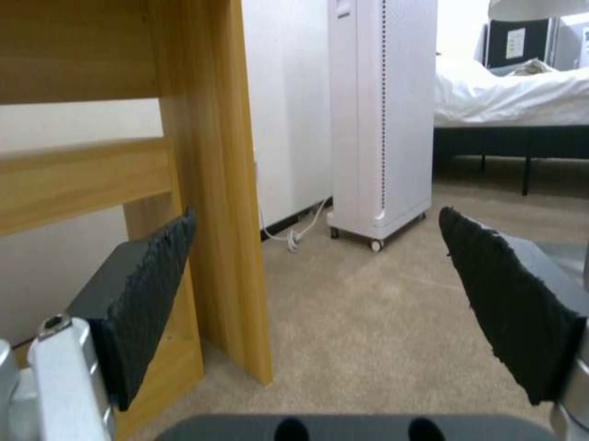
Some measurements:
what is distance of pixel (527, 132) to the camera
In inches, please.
Roughly 74.7 inches from the viewpoint.

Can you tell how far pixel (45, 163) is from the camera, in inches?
Maybe 19.8 inches.

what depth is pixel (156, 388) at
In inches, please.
The camera is 27.1 inches from pixel (156, 388).

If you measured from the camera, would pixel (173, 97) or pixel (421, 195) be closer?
The closer one is pixel (173, 97).

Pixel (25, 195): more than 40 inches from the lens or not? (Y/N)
N

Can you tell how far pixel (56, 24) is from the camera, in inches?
It's 25.1 inches away.

